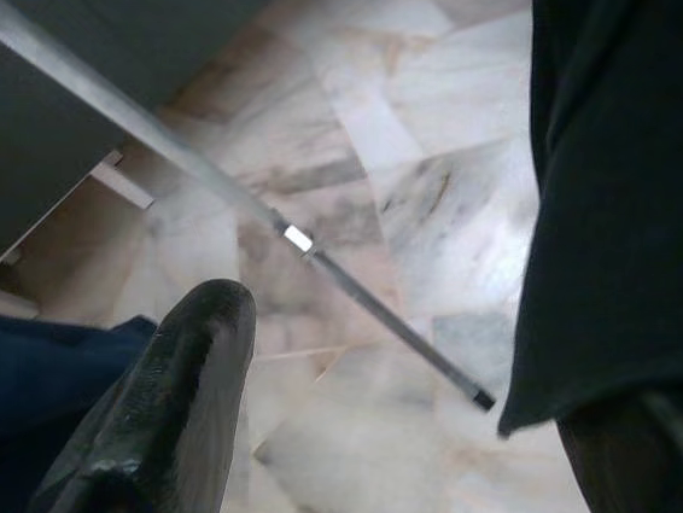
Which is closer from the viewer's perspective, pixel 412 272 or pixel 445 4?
pixel 412 272

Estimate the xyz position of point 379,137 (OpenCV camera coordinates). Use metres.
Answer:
(0.078, -0.244, 1.003)

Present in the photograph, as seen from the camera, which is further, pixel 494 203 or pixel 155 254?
pixel 155 254

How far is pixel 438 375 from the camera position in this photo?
0.756m

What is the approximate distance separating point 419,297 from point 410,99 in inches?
17.15

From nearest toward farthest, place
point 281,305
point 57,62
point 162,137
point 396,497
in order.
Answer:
point 57,62, point 162,137, point 396,497, point 281,305

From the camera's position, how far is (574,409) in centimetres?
7.3

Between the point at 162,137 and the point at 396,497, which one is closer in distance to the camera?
the point at 162,137

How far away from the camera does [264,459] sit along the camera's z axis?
0.819 m

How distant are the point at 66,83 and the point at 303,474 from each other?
0.666 m

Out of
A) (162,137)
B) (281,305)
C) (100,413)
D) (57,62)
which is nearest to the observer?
(100,413)

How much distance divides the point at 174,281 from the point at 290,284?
0.292m

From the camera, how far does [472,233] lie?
2.729ft

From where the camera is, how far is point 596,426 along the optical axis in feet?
0.233

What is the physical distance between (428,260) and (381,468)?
345mm

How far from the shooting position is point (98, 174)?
107.4cm

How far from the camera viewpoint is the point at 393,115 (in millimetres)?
1011

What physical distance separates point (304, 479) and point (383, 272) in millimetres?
366

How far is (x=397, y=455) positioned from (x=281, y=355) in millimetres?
271

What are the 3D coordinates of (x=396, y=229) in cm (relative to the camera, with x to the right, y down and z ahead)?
(10.1, -4.7, 89.5)

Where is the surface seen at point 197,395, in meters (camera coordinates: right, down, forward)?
(-0.019, 0.019, 0.065)

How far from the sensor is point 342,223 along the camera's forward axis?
94.9 centimetres

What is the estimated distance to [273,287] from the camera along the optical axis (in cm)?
94.8
